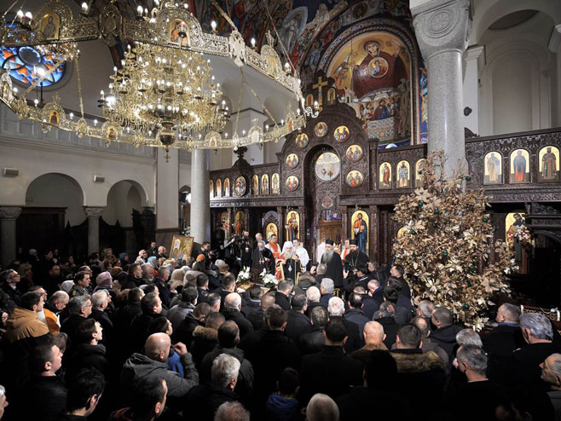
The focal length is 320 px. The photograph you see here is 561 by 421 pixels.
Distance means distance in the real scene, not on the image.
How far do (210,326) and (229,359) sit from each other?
1035 millimetres

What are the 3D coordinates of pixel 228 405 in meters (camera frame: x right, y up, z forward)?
(-0.30, -1.10, 1.79)

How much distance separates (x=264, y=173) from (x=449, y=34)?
7.96 metres

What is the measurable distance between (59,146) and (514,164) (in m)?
14.7

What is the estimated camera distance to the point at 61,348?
280 centimetres

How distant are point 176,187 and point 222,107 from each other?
27.8ft

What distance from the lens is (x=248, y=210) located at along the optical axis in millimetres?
13562

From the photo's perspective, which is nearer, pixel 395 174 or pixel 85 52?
pixel 395 174

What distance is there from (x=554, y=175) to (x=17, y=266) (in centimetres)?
1284

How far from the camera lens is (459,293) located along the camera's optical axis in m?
5.51

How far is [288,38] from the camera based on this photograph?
1596cm

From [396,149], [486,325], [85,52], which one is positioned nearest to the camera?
[486,325]

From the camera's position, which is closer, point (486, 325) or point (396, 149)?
point (486, 325)

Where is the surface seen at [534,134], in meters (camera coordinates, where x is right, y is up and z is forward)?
(5.82, 1.75, 7.29)

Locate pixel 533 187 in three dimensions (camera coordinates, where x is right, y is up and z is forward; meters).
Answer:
(5.76, 0.52, 7.24)

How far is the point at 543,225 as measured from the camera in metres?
6.77

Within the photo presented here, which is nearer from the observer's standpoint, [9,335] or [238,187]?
[9,335]

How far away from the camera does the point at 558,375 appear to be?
2.27m

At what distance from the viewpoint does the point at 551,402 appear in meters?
2.06

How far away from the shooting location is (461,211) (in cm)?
559

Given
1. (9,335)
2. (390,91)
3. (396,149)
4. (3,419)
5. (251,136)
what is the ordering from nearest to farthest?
(3,419)
(9,335)
(251,136)
(396,149)
(390,91)

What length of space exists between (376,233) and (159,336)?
842 cm

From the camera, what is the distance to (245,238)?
1147 cm
